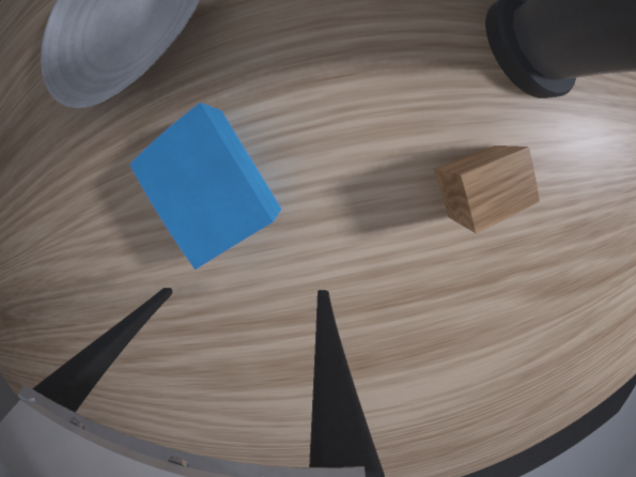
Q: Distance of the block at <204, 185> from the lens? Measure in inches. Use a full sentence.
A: Measured from the camera, the block at <204, 185> is 5.6 inches away.
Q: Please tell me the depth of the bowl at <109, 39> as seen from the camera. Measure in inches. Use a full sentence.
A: In camera coordinates, the bowl at <109, 39> has a depth of 5.3 inches.
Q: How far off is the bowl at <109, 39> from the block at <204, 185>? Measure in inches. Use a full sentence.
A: The estimated distance from the bowl at <109, 39> to the block at <204, 185> is 6.6 inches.
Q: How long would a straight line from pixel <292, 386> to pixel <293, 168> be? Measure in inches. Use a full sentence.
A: The direct distance between pixel <292, 386> and pixel <293, 168> works out to 7.6 inches.
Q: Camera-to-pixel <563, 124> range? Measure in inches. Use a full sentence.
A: The depth of pixel <563, 124> is 6.1 inches.
